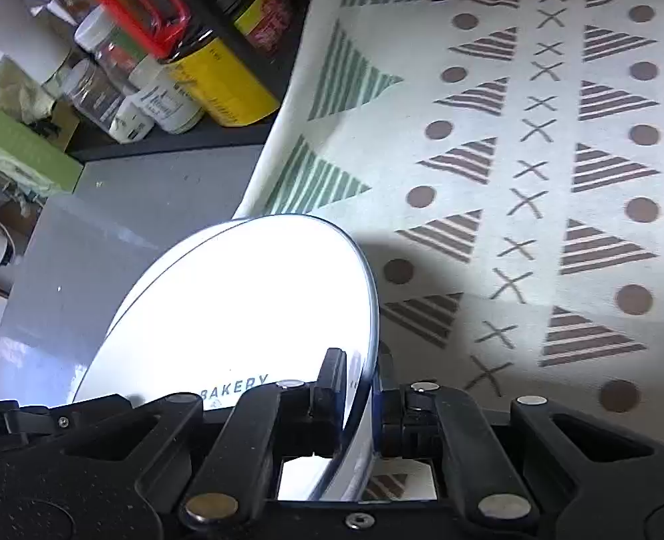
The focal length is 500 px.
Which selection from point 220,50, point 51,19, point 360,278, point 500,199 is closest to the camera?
point 360,278

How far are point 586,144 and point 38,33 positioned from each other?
45.6cm

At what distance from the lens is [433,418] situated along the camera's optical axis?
9.5 cm

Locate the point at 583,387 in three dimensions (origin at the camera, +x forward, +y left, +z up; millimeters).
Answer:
(189, -106, -52)

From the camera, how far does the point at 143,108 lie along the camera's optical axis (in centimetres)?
38.1

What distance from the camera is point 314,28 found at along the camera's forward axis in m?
0.290

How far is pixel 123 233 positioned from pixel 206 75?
0.185m

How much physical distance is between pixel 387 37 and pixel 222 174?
161mm

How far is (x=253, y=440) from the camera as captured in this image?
7.7 cm

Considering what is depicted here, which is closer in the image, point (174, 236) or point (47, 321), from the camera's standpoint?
point (174, 236)

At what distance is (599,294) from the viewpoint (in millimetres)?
201

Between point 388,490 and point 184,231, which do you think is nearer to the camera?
point 388,490

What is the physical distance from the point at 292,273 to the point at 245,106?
182mm

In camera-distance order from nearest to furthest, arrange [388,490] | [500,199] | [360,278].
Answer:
[360,278] → [388,490] → [500,199]

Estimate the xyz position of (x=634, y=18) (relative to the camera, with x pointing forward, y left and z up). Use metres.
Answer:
(0.234, -0.183, 0.152)

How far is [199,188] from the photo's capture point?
1.256 feet

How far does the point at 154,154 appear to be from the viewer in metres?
0.439

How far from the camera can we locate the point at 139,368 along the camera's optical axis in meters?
0.207

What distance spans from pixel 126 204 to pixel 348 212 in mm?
247

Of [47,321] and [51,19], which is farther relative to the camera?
[47,321]

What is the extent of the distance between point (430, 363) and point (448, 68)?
0.189 metres

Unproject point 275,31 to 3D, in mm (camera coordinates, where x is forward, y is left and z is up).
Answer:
(288, 37, 149)

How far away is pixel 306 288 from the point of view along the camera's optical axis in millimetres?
176
